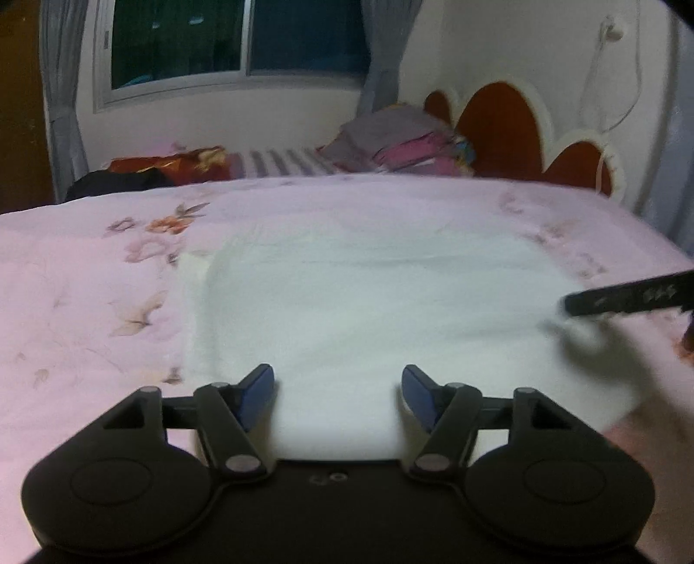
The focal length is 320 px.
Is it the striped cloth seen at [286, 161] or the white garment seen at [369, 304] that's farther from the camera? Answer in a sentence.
The striped cloth lies farther out.
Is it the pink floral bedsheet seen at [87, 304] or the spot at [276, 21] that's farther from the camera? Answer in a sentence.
The spot at [276, 21] lies farther out.
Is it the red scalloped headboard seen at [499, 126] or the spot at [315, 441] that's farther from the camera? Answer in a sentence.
The red scalloped headboard seen at [499, 126] lies farther out.
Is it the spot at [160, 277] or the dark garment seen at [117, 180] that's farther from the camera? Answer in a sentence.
The dark garment seen at [117, 180] lies farther out.
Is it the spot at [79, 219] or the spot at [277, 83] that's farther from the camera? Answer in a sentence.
The spot at [277, 83] lies farther out.
